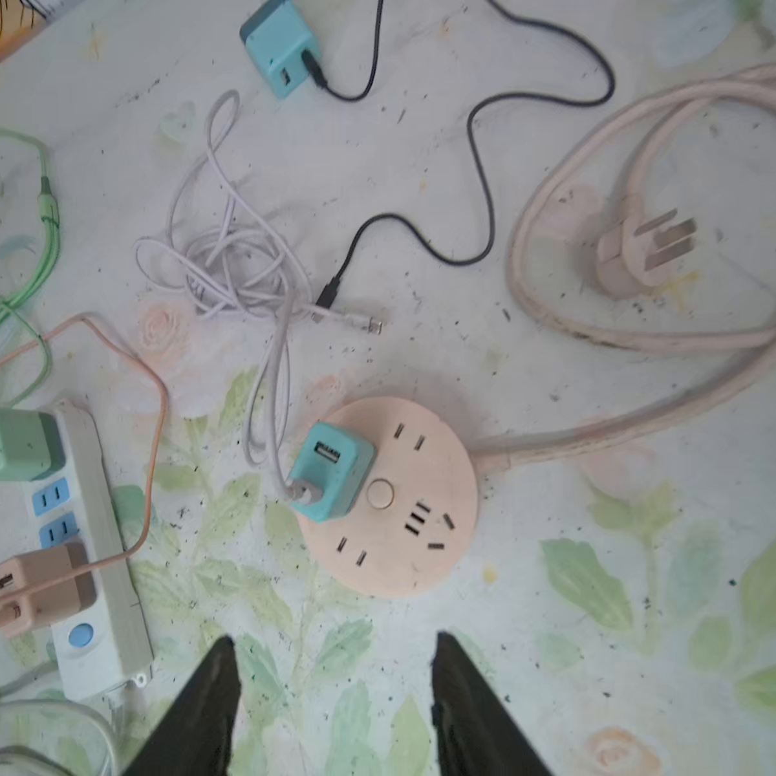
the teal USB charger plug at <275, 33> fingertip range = 35.7 cm
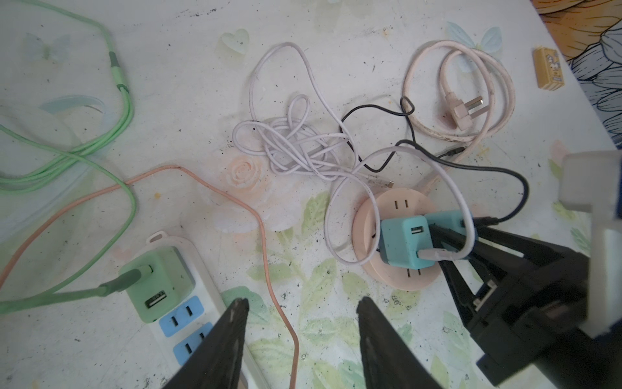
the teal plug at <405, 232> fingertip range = 13.9 cm
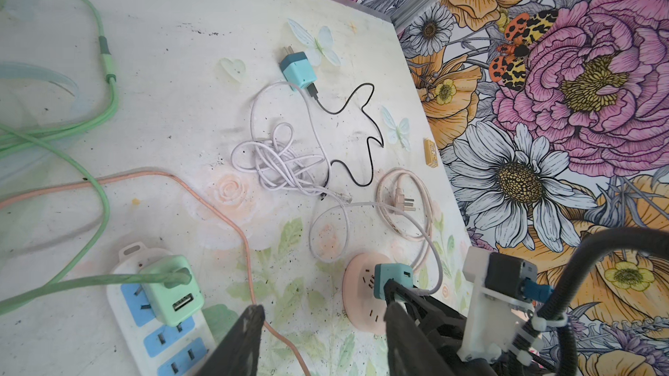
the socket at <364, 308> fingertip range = 27.4 cm
